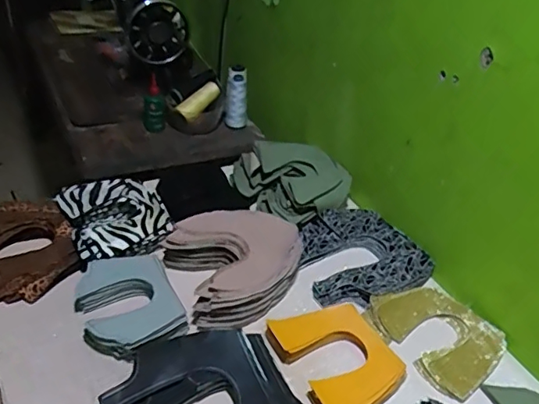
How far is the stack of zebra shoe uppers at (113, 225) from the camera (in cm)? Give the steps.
Opposite edges: (69, 224), (166, 208)
Physical span ≈ 15.1 cm
Apparent span = √((166 - 69)² + (224 - 208)²) = 98 px
Focal length ≈ 540 px
Distance from the camera = focal length × physical span / apparent span = 540 × 15.1 / 98 = 83.2 cm
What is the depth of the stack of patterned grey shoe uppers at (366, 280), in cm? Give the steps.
Opposite edges: (300, 264), (434, 264)
Physical span ≈ 20.5 cm
Apparent span = 434 - 300 = 134 px
Distance from the camera = focal length × physical span / apparent span = 540 × 20.5 / 134 = 82.6 cm
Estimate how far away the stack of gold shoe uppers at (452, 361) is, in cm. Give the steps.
Opposite edges: (371, 297), (487, 378)
Physical span ≈ 19.0 cm
Apparent span = √((487 - 371)² + (378 - 297)²) = 141 px
Distance from the camera = focal length × physical span / apparent span = 540 × 19.0 / 141 = 72.8 cm
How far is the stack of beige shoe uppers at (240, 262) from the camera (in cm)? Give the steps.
Opposite edges: (163, 261), (299, 261)
Physical span ≈ 19.7 cm
Apparent span = 299 - 163 = 136 px
Distance from the camera = focal length × physical span / apparent span = 540 × 19.7 / 136 = 78.2 cm
